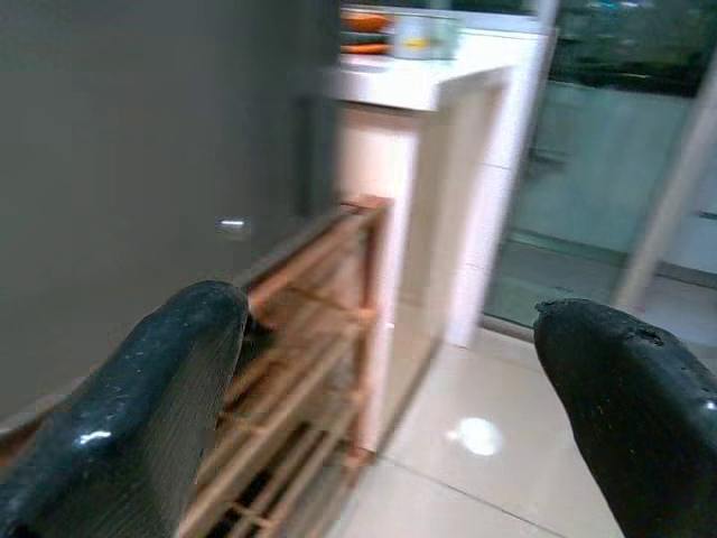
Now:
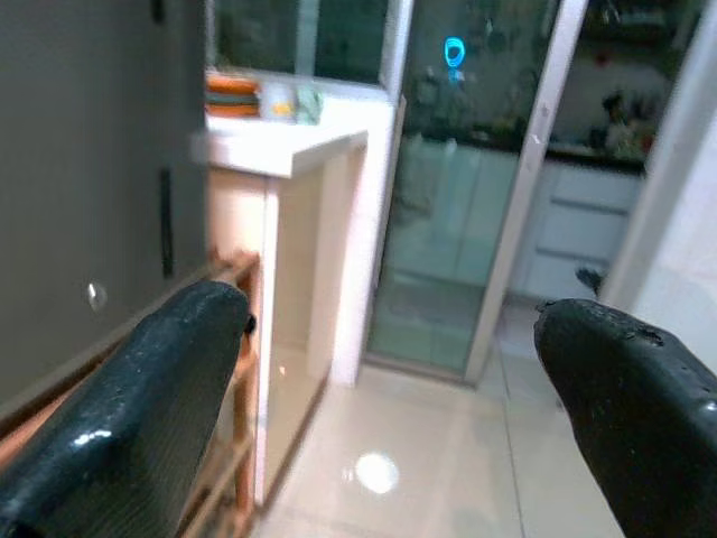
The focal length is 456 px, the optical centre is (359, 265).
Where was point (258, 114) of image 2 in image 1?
[390, 51]
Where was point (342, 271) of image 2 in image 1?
[464, 227]
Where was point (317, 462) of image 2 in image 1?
[426, 419]
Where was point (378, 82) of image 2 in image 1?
[523, 10]
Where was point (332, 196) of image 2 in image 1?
[463, 143]
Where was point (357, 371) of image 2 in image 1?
[474, 332]
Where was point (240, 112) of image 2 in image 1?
[371, 49]
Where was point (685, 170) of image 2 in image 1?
out of view
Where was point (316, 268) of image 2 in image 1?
[441, 220]
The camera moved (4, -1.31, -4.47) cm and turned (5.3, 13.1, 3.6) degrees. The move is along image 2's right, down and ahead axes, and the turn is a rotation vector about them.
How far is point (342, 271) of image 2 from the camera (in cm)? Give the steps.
Match in image 1: (464, 227)
Lens distortion: small
Without the rotation = (464, 227) rotated by (-5.3, -13.1, -3.6) degrees = (357, 267)
Parallax in x = 357 - 342 = 15 px
Pixels from centre = 357 - 359 = -2 px
Depth = (focal length * move right - pixels from centre * move ahead) / parallax = (456 * 4 - (-2) * (-4.47)) / 15 = (1824 - 8.94) / 15 = 1815.06 / 15 = 121.0 cm
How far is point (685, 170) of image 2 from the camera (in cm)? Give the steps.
Match in image 1: out of view, so can't triangulate
Estimated depth: about 98.0 cm
